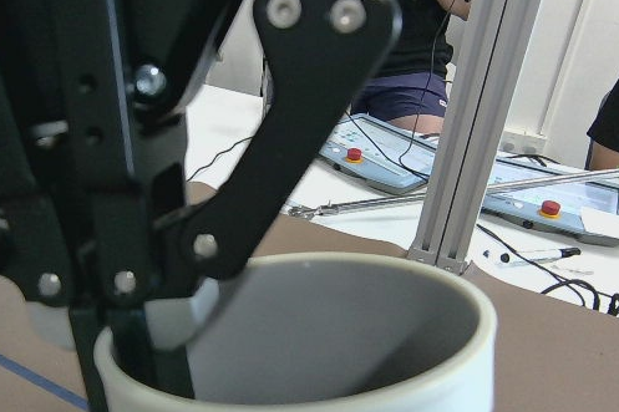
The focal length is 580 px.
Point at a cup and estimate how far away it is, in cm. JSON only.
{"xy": [343, 367], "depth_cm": 15.1}
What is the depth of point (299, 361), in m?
0.154
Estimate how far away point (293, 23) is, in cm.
8.8
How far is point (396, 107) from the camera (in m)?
1.522
